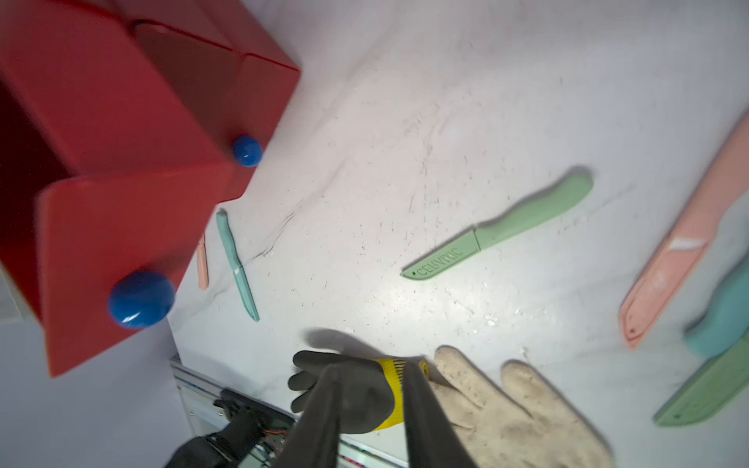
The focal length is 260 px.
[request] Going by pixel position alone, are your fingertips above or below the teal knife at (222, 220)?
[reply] below
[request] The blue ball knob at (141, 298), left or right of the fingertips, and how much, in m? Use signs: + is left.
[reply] 0.127
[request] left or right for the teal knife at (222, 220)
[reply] left
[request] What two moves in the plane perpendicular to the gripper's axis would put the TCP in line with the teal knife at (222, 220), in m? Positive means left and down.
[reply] (0.229, 0.081)
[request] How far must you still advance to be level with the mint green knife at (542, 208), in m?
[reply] 0.131
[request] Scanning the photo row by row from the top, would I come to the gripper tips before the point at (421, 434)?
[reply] yes
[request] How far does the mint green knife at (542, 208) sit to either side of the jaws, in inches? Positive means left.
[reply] -5.3
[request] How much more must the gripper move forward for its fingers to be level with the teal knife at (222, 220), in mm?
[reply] 302
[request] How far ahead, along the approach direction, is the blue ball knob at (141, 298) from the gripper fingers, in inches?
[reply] 2.0
